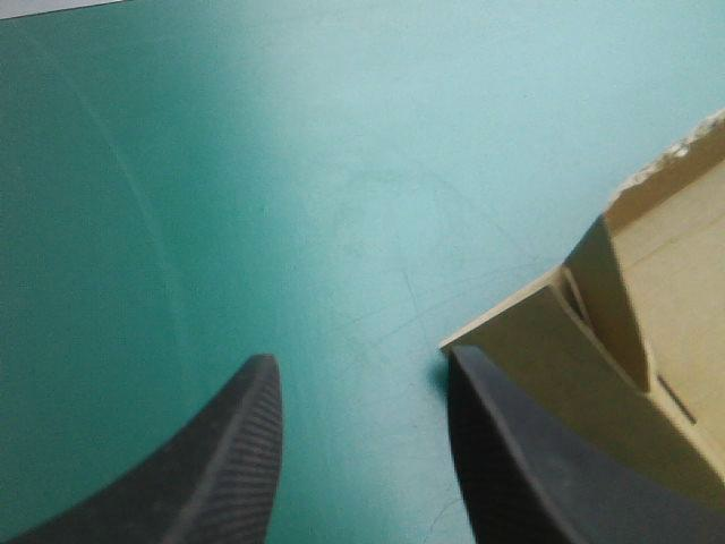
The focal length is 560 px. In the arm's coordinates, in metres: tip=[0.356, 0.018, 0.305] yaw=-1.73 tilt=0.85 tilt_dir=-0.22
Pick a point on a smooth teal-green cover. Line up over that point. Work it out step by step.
Smooth teal-green cover: at (313, 184)
Where the gripper would land: (341, 485)
Gap right in the image ≈ -0.018 m
Gap up in the image ≈ 0.208 m
Image right, in the arm's axes = (cos(yaw), sin(yaw)) = (cos(-1.73), sin(-1.73)) = (-0.159, -0.987)
Image up, in the arm's axes = (-sin(yaw), cos(yaw)) = (0.987, -0.159)
Move = gap right × image right + gap up × image up = -0.018 × (-0.159, -0.987) + 0.208 × (0.987, -0.159) = (0.208, -0.015) m
Goal = tip + move = (0.356, 0.018) + (0.208, -0.015) = (0.564, 0.003) m
Length of the move = √(0.208² + (-0.015)²) = 0.209 m
Lined up before the move (within 0.02 m)? 0.209 ≥ 0.02, so no
